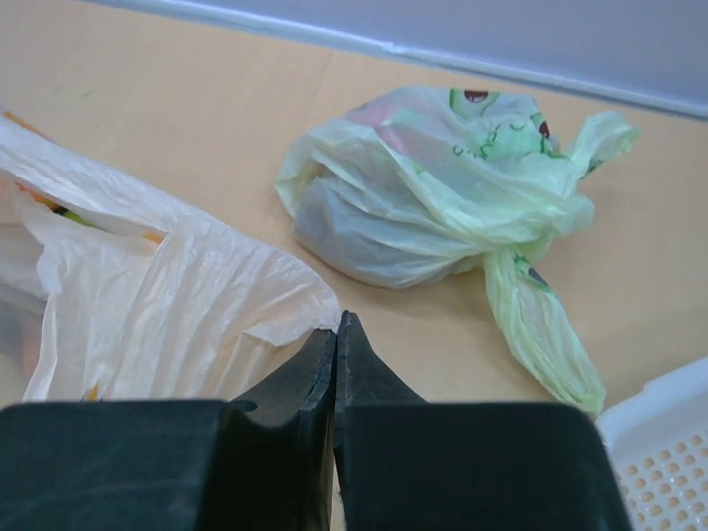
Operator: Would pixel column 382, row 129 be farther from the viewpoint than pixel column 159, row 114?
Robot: no
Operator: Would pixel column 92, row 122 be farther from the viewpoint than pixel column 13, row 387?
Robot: yes
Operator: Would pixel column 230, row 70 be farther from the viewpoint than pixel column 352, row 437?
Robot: yes
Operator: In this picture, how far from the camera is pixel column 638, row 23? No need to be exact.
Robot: From the lens, pixel column 638, row 23 is about 477mm away.
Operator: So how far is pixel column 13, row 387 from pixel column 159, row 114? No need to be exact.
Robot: From pixel column 13, row 387 to pixel column 159, row 114 it is 304mm.
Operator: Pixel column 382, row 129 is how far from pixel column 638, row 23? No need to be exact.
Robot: Pixel column 638, row 23 and pixel column 382, row 129 are 361mm apart.
